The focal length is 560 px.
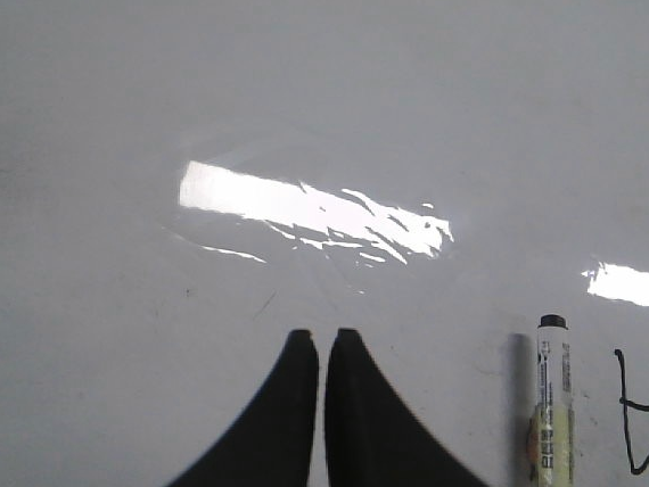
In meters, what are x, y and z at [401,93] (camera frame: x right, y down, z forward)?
(0.049, -0.095, 0.351)

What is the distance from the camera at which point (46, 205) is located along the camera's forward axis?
9.69 inches

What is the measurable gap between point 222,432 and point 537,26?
0.37m

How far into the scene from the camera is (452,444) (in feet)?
0.97

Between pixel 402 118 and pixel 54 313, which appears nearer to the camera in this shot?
pixel 54 313

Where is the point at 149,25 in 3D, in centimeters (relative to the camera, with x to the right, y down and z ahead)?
(-9.1, -11.4, 28.9)

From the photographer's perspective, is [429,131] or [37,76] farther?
[429,131]

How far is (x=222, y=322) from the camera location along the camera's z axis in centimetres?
26.5

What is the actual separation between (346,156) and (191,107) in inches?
3.54

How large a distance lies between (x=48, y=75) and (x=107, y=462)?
173 mm

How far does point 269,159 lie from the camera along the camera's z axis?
298mm

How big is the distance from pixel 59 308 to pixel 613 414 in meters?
0.32

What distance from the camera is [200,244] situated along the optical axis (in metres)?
0.27

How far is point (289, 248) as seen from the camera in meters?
0.29

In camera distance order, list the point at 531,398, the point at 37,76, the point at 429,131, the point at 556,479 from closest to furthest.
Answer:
the point at 37,76 < the point at 556,479 < the point at 531,398 < the point at 429,131

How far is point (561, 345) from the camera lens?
317 mm

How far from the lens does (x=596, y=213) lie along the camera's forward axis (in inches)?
15.59

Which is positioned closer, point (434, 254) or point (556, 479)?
point (556, 479)

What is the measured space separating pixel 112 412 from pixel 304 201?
0.14 m

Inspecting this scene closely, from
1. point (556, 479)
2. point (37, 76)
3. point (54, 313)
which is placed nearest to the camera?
point (54, 313)

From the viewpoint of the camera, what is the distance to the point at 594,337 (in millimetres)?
361

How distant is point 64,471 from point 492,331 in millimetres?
226

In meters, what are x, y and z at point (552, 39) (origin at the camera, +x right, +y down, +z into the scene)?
(0.178, -0.159, 0.432)
